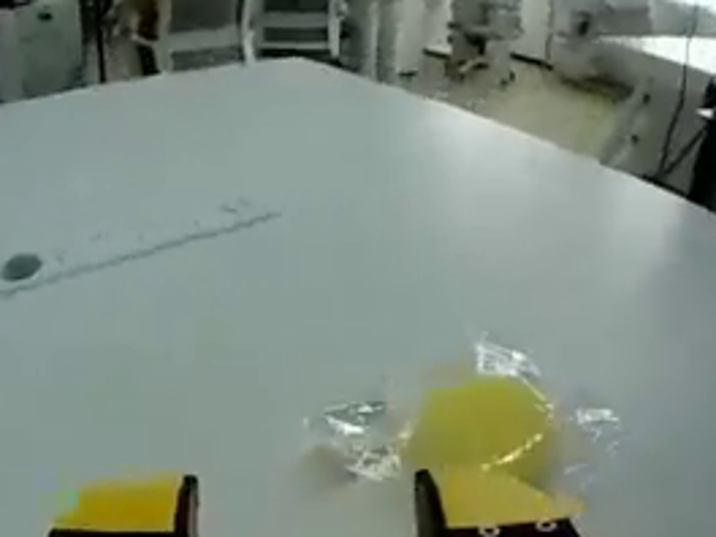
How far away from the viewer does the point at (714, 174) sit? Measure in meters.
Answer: 0.820 meters from the camera.
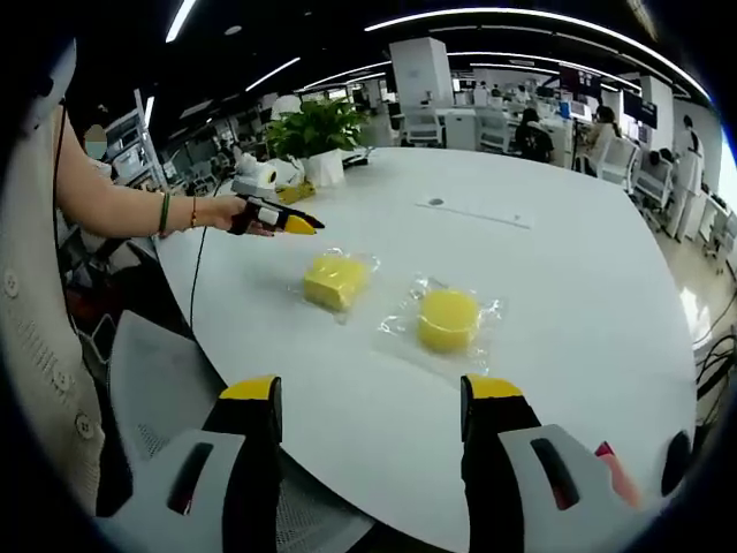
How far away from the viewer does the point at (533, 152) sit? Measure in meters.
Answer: 1.887 meters from the camera.
